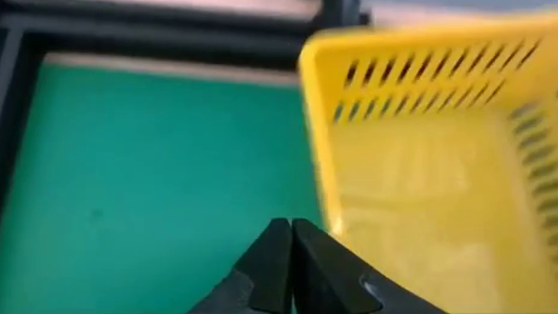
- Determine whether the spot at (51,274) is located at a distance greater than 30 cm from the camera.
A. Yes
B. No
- B. No
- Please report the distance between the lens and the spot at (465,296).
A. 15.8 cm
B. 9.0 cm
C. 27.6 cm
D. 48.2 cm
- A. 15.8 cm
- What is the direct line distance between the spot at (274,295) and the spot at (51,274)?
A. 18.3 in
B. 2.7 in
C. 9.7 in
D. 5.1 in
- D. 5.1 in
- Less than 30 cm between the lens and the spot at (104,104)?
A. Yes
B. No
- A. Yes
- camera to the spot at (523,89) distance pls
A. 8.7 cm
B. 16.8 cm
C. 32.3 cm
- B. 16.8 cm
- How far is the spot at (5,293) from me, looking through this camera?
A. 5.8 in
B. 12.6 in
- A. 5.8 in
